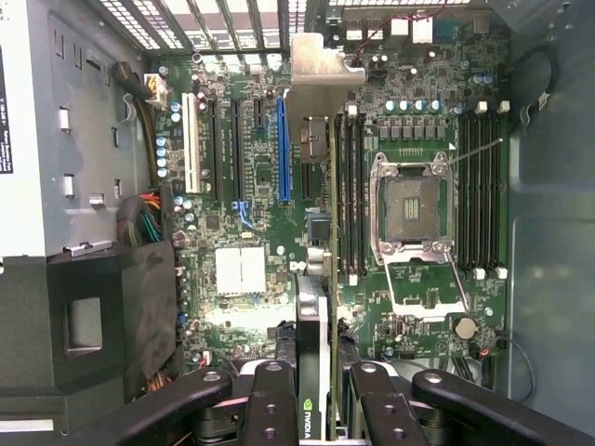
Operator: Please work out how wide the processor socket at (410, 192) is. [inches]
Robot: 3.0 in.
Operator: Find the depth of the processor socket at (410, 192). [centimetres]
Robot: 33.4 cm.
